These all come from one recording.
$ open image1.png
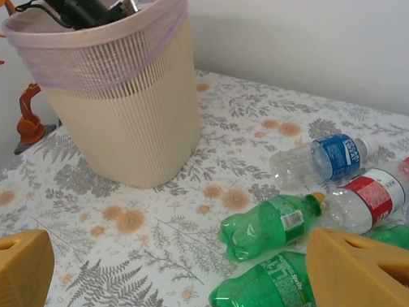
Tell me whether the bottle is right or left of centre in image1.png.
right
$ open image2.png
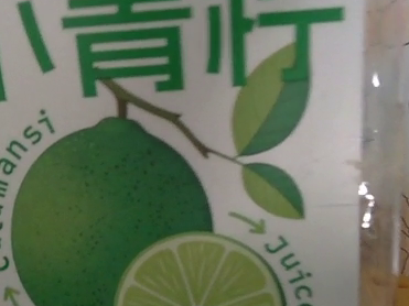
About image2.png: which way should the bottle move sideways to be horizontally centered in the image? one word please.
right
